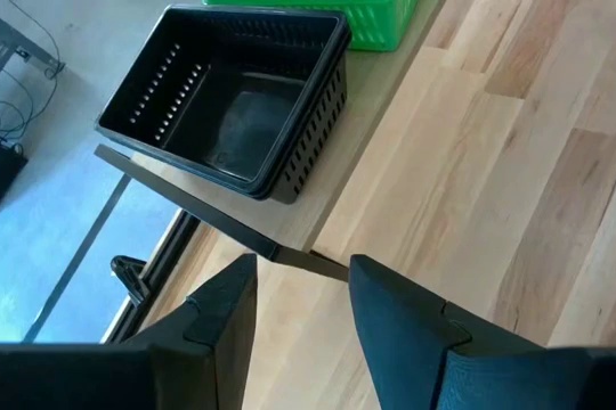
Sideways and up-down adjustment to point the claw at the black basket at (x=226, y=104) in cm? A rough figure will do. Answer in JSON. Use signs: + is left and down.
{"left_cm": 5, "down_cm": -3}
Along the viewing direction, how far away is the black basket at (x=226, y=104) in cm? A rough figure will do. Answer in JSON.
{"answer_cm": 29}
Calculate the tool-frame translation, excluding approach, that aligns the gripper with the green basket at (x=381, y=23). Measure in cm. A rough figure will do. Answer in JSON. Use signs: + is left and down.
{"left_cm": -5, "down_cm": -9}
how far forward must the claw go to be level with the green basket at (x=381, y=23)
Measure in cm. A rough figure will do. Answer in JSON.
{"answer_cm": 16}
